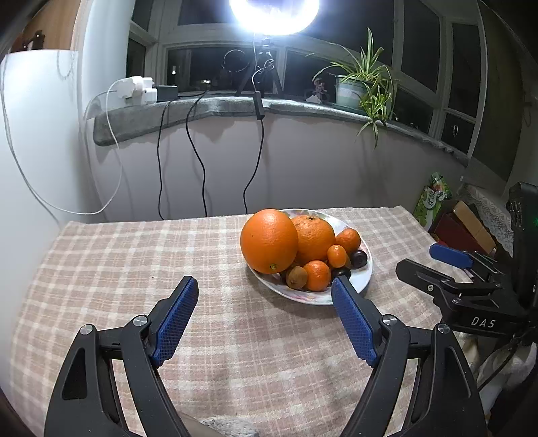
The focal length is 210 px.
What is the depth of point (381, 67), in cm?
41.6
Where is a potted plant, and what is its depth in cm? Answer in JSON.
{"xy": [370, 94], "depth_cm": 38.3}
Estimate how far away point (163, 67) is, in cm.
80.0
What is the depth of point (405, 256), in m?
0.314
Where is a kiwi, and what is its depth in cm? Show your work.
Position in the image: (296, 278)
Edges: (285, 277), (307, 277)
Apparent size = 307 - 285 = 22 px
Actual size ≈ 2.5 cm
Depth = focal length · actual size / apparent size = 210 · 2.5 / 22 = 23.9 cm
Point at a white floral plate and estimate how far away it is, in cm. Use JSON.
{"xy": [359, 279], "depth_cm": 23.6}
